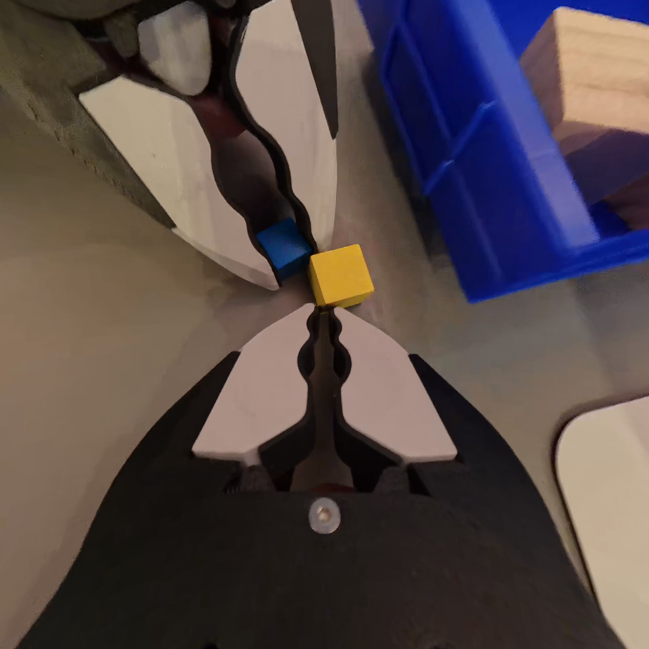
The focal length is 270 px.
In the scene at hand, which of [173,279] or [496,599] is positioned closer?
[496,599]

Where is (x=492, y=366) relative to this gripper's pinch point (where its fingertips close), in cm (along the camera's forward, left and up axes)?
(1.1, -9.6, -3.2)

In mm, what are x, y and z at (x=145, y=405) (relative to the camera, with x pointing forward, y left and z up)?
(134, 88, -40)

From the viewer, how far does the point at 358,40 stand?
0.191 meters

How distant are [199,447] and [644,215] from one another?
22.1 cm

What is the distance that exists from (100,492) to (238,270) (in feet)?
0.395

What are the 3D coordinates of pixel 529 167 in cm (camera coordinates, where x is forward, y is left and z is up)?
(8.9, -6.7, 5.1)

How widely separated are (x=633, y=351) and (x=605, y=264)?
0.462 feet

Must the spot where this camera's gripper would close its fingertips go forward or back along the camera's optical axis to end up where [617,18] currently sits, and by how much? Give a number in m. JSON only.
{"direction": "forward", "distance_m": 0.034}

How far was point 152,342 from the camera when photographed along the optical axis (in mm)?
140

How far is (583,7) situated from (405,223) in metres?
0.188

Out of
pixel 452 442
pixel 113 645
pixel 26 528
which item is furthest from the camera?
pixel 26 528

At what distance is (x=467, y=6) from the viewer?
99mm

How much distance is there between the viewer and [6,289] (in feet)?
0.449

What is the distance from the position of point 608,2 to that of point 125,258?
0.347 meters

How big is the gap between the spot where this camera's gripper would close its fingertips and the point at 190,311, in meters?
0.072

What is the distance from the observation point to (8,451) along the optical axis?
0.408ft

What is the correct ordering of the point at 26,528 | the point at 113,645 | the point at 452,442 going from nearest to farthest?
the point at 113,645 < the point at 452,442 < the point at 26,528

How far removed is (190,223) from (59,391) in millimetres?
108

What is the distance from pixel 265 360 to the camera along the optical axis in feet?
0.303

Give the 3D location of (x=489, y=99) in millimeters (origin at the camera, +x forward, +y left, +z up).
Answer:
(95, -58, 78)

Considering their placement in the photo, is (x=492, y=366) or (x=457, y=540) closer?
(x=457, y=540)

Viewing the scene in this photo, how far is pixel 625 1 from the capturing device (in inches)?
7.19

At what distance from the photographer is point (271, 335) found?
10.4 cm

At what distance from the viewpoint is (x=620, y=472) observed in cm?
14.8

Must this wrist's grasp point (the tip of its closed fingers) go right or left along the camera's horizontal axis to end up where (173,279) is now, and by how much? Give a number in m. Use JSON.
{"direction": "left", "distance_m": 0.082}

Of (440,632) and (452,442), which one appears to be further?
(452,442)
